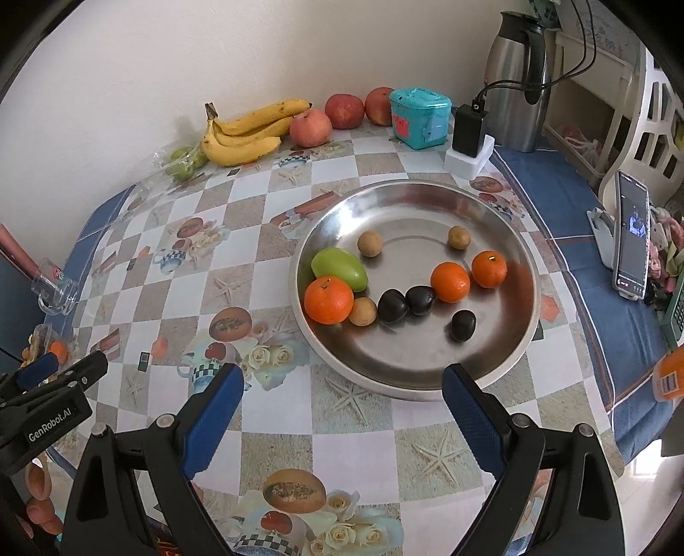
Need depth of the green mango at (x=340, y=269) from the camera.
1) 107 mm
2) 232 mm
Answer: 2
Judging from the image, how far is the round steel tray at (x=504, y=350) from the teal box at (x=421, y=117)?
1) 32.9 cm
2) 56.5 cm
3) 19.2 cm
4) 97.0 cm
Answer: 1
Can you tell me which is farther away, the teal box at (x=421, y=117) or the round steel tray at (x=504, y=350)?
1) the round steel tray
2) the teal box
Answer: 2
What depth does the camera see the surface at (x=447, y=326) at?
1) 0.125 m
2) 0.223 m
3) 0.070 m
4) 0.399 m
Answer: 2
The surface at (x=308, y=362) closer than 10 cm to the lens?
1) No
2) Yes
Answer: 1
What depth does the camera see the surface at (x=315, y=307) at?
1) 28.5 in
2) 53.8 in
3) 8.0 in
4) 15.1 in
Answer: 3
